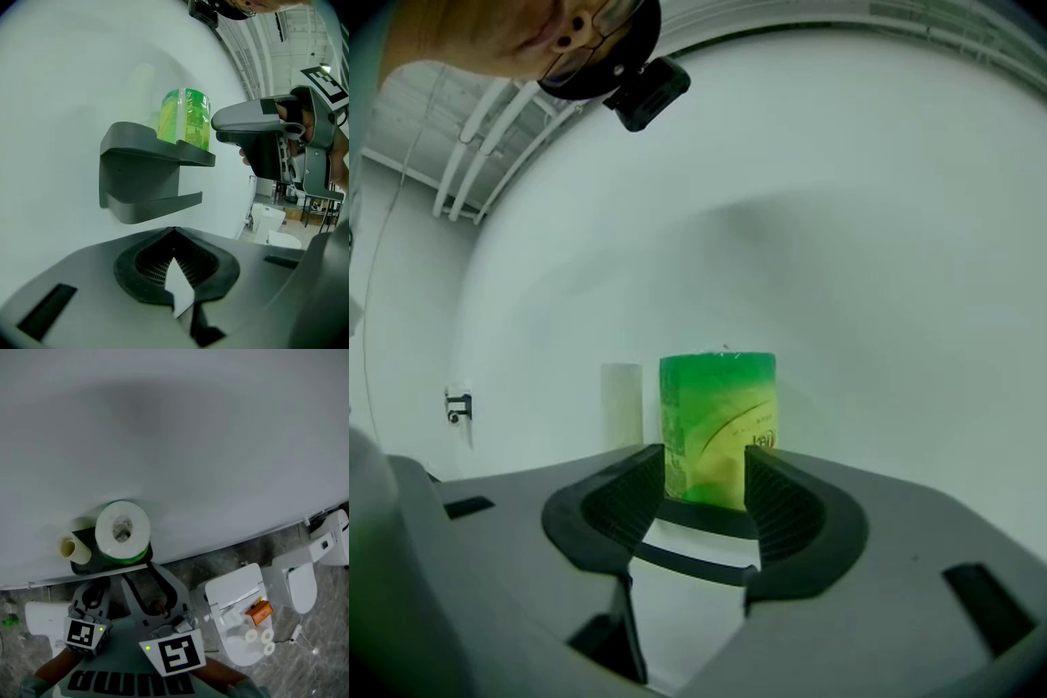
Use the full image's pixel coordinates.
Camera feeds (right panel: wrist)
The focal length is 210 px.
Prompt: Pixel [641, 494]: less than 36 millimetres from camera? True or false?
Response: false

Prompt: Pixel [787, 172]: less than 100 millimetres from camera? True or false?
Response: false

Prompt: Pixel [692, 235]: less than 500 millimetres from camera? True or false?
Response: true

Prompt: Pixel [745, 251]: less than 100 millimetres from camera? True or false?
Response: false

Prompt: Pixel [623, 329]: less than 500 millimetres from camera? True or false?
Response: true

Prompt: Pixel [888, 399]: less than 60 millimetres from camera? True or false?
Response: false

